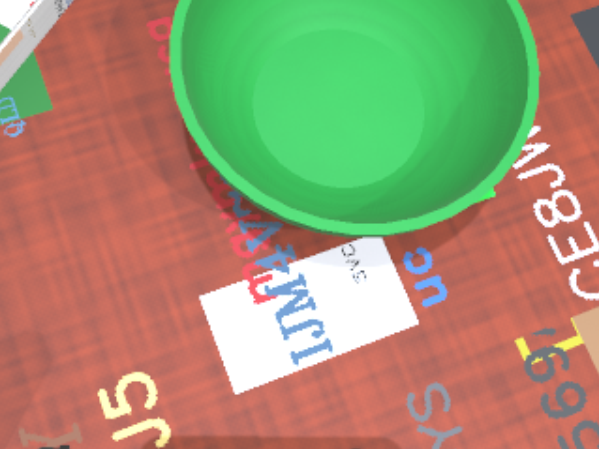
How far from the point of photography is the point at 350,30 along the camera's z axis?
0.248 m

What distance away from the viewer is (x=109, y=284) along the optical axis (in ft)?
0.719

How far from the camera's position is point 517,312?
0.757 ft

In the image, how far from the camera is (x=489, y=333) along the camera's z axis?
0.228 m

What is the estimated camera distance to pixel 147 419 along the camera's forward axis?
0.209 metres

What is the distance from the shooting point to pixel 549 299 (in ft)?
0.765

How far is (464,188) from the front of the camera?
0.213 metres

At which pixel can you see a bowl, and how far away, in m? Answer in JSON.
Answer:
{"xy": [353, 68], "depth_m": 0.244}

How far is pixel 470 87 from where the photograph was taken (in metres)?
0.236
